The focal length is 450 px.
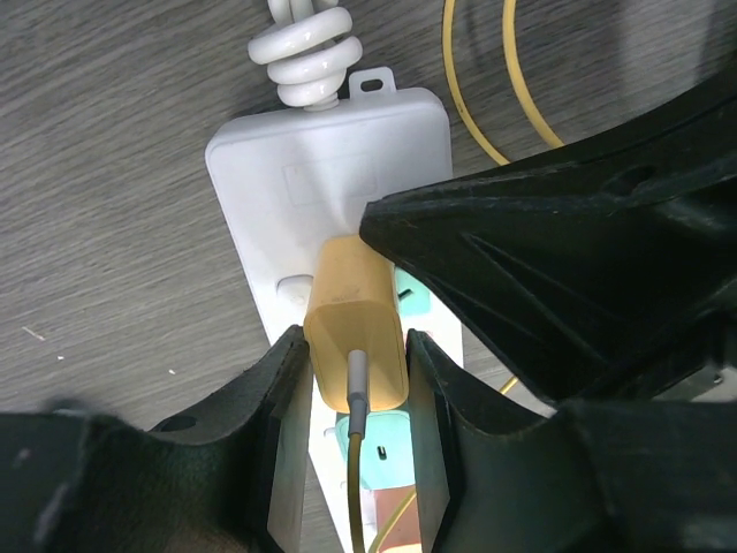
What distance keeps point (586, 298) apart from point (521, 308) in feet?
0.058

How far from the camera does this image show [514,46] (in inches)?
5.54

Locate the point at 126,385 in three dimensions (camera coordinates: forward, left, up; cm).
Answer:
(24.1, 13.1, -5.7)

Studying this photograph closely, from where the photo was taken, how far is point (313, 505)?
0.307 metres

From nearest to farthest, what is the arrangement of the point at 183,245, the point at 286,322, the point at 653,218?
the point at 653,218 → the point at 286,322 → the point at 183,245

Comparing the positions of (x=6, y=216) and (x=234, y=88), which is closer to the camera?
(x=234, y=88)

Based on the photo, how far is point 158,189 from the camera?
7.07 inches

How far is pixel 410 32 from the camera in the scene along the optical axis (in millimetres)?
150

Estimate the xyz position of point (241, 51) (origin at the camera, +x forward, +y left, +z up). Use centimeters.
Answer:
(15.2, 4.4, 7.7)

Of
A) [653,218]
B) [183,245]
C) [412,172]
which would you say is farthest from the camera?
[183,245]

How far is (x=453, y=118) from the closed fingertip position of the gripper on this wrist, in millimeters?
86

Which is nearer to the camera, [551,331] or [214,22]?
[551,331]

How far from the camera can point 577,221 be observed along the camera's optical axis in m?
0.098

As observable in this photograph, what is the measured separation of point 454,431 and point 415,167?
97mm

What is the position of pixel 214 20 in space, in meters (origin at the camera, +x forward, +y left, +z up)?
(0.147, 0.051, 0.085)

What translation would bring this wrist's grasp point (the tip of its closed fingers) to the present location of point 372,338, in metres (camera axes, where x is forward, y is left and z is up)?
(-0.022, -0.004, 0.002)

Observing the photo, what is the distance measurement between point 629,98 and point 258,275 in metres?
0.149

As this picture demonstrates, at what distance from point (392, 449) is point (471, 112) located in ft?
0.404

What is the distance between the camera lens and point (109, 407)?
25.0 cm

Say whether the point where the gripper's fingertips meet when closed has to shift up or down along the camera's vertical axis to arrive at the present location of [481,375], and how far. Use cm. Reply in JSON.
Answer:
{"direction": "down", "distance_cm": 3.2}

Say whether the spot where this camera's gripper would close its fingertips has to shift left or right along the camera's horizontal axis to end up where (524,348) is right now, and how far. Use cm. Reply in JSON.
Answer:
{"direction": "right", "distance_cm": 4.7}

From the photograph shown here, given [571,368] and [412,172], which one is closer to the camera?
[571,368]

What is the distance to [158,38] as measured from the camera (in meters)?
0.150

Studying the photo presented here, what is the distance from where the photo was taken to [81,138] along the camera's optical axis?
0.168 metres

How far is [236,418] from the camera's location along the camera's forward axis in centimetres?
7.2

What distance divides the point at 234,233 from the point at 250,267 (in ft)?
0.047

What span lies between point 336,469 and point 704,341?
0.627 ft
